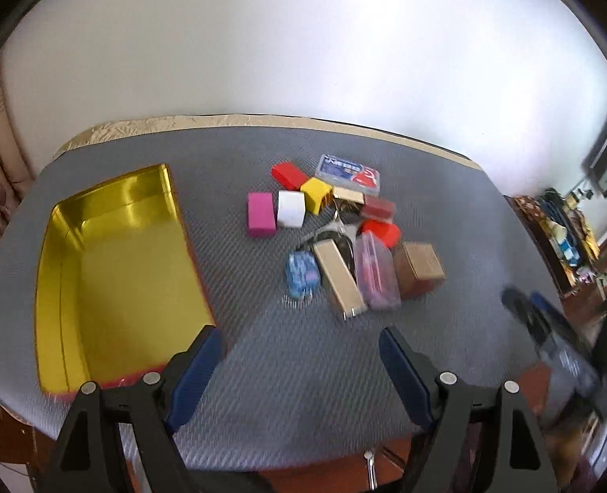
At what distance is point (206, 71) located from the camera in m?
0.376

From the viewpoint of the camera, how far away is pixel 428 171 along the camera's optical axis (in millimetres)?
460

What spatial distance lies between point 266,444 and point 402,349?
15.9cm

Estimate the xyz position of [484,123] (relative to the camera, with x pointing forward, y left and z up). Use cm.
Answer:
(53.6, -57.1, 39.4)

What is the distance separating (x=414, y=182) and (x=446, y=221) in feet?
0.320

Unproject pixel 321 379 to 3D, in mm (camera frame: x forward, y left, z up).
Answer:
(197, -17, -120)

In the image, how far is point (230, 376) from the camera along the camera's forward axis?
0.596 ft

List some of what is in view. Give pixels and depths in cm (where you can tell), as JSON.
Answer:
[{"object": "gold-lined tin", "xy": [117, 272], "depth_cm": 21.3}, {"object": "yellow box", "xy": [316, 193], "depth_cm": 29.4}, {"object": "clear card case", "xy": [349, 173]}, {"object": "white block", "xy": [291, 208], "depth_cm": 27.5}, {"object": "long gold box", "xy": [340, 280], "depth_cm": 23.5}, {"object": "clear pink case", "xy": [376, 272]}]

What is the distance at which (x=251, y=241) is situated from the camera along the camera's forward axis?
27.2 cm

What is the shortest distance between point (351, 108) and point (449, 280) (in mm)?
441

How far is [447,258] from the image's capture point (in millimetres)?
320

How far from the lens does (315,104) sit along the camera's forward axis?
49.2cm

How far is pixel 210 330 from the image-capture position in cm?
9.5

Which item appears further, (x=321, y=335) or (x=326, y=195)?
(x=326, y=195)

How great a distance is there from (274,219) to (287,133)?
240mm

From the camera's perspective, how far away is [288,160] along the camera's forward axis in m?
0.373

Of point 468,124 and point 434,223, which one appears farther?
point 468,124

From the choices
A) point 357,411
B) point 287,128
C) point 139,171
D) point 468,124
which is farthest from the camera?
point 468,124
